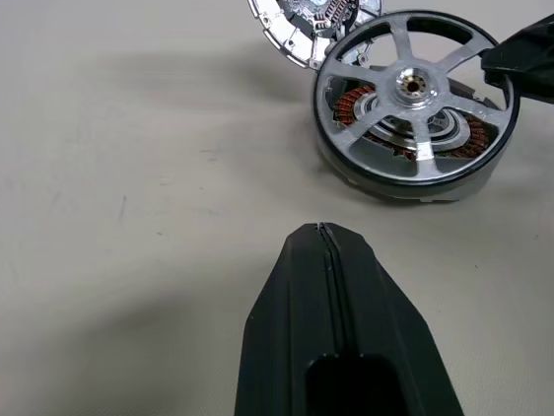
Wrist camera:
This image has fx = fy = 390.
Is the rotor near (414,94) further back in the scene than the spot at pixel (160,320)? Yes.
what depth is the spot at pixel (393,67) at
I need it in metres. 0.18 metres.
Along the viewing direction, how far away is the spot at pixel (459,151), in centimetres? 17 centimetres.
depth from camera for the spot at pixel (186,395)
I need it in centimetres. 11 centimetres.
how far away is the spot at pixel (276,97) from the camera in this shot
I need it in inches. 9 inches.
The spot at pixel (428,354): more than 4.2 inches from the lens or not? No.
